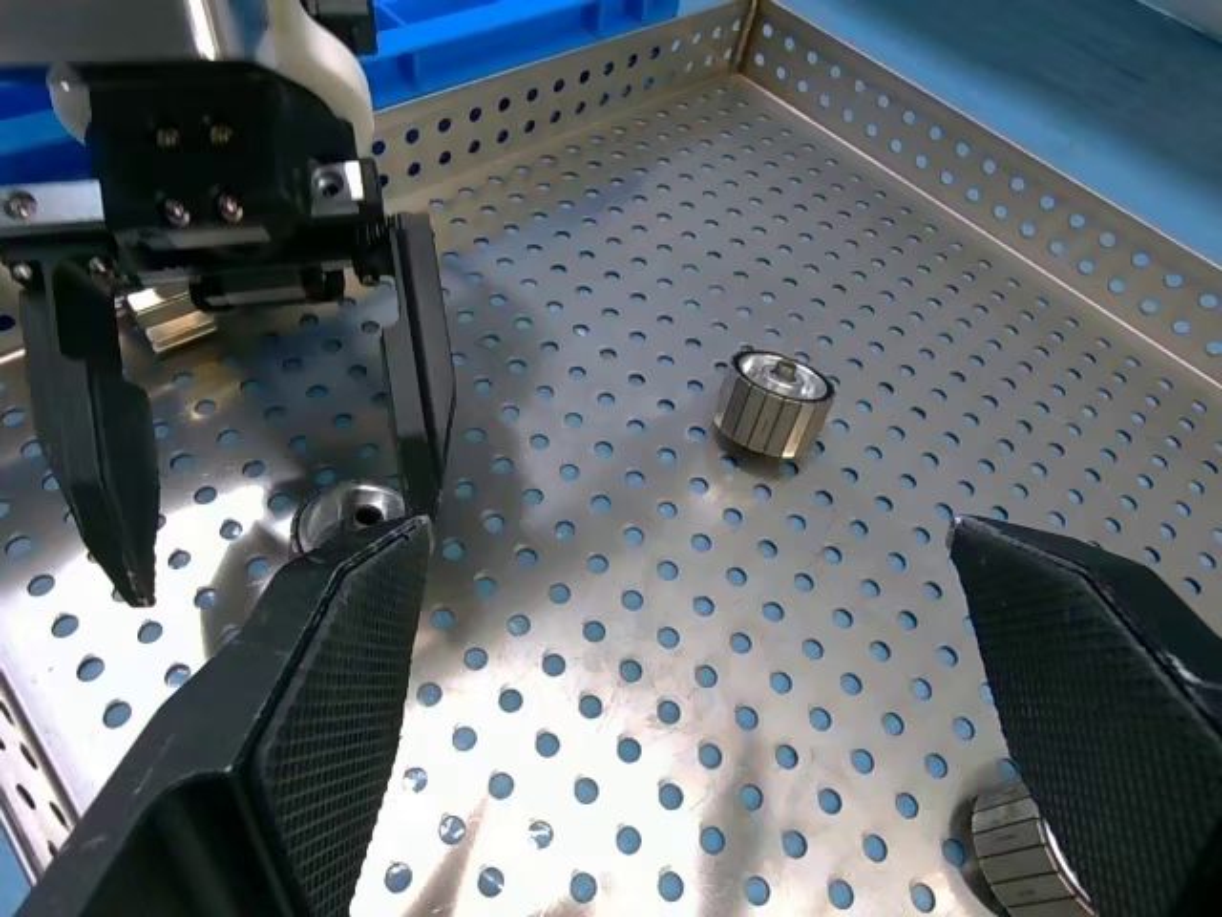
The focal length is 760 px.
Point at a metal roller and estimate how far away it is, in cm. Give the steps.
Pixel: (774, 402)
Endpoints: (722, 386), (823, 423)
Apparent size = √((823 − 722)² + (423 − 386)²) = 108 px
Physical size ≈ 3.4 cm
Depth = focal length × physical size ÷ apparent size = 760 × 3.4 ÷ 108 = 23.9 cm
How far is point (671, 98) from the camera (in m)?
0.38
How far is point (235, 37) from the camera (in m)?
0.11
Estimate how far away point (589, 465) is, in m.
0.25
